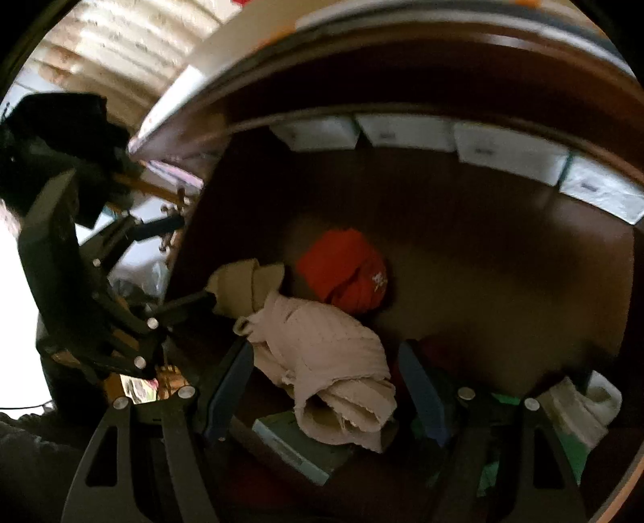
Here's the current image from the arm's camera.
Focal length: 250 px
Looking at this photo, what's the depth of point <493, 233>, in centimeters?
Point <493, 233> sits about 15.2cm away.

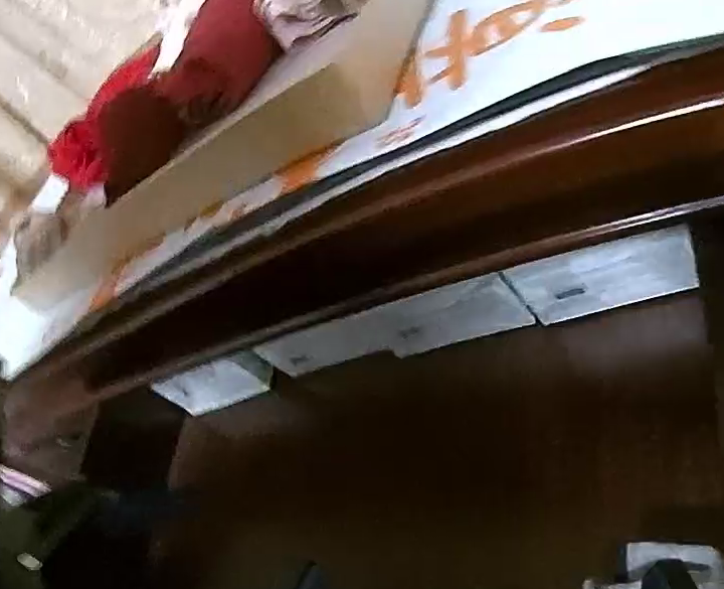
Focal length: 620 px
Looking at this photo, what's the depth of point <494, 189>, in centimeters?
Point <494, 189> sits about 18.4cm away.

